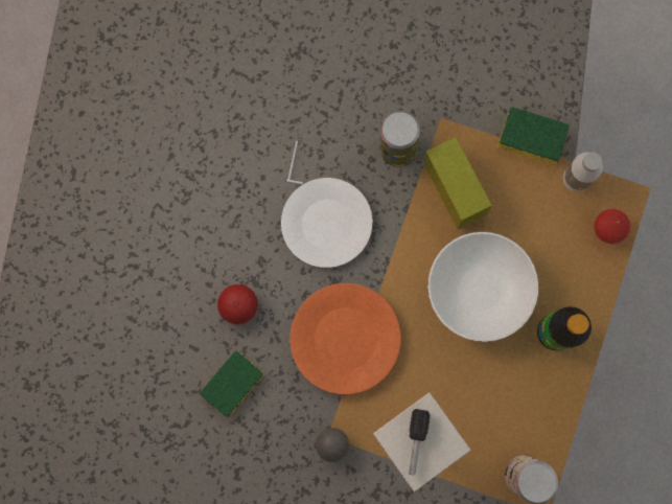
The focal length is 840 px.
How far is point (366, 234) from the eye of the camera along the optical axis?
1468 millimetres

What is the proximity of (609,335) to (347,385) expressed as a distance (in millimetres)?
991

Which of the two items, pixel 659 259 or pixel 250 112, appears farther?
pixel 659 259

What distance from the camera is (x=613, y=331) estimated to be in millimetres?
2143

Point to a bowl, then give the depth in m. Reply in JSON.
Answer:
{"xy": [483, 287], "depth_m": 1.455}

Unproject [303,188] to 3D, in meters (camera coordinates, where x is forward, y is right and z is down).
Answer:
(1.487, -0.057, -0.112)

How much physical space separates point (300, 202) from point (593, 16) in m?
1.242

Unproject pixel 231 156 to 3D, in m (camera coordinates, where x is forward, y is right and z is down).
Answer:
(1.524, -0.189, -0.173)

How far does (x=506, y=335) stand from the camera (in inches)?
54.42

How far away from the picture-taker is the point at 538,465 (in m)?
1.287

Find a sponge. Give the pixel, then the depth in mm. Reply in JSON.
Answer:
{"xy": [232, 384], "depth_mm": 1431}

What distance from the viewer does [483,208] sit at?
1.400 metres

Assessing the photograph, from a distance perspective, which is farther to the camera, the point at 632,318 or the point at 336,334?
the point at 632,318

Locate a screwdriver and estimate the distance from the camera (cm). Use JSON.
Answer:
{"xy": [417, 434], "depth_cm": 121.3}

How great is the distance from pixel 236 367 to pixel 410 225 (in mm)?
390

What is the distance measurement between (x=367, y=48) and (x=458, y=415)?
26.81 inches

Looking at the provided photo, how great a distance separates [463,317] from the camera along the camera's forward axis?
144.2 centimetres

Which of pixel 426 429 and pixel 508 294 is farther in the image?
pixel 508 294

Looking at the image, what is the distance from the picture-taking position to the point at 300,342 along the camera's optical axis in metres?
1.446

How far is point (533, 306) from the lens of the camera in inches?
54.63

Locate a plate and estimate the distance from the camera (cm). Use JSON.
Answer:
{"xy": [345, 338], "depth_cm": 145.3}
